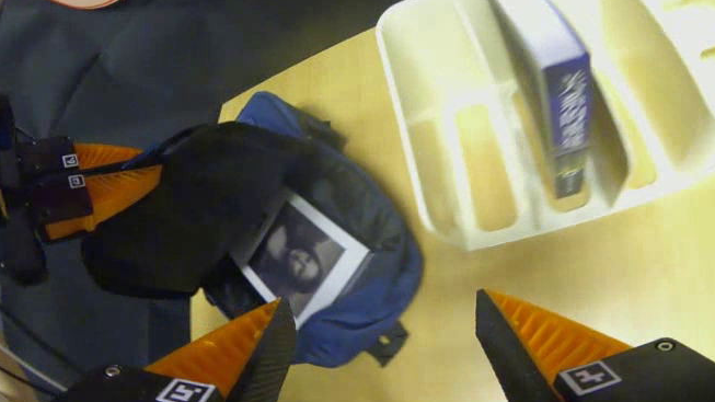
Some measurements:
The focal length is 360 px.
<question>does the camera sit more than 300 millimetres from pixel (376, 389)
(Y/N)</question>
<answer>Y</answer>
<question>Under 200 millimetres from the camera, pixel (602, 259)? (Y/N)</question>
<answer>N</answer>
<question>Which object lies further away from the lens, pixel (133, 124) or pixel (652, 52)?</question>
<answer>pixel (133, 124)</answer>
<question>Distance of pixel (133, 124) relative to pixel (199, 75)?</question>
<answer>196 millimetres</answer>
